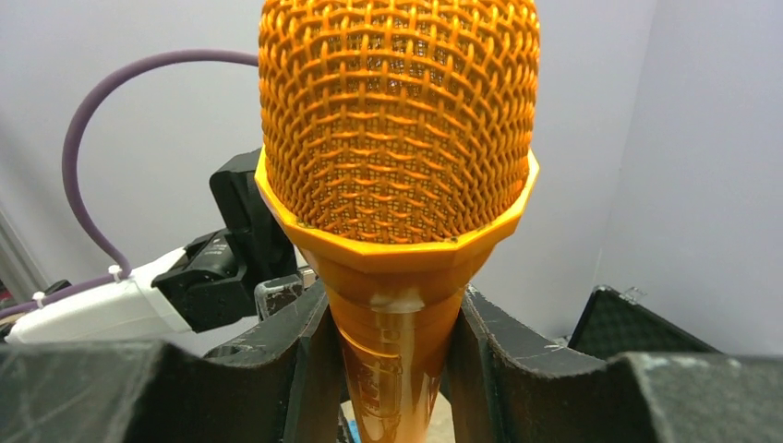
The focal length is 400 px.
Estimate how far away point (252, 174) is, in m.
0.27
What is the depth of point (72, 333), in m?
0.36
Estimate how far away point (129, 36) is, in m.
0.53
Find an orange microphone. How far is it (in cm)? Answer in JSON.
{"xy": [398, 166], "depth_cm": 6.2}
